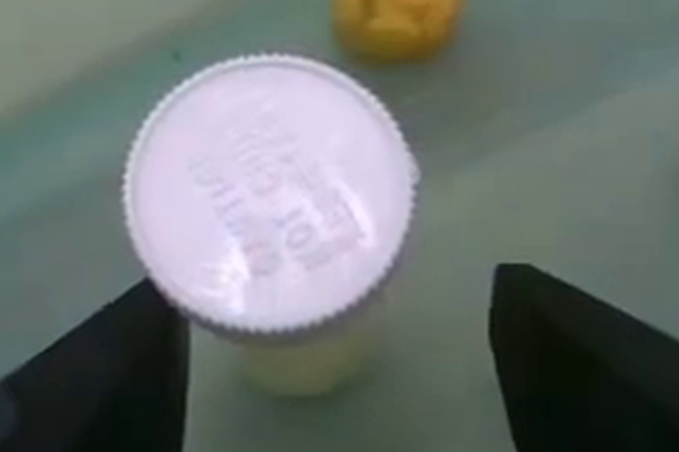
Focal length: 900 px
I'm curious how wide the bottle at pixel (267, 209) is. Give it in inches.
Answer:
1.1in.
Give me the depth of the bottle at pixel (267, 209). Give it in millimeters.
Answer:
88mm.
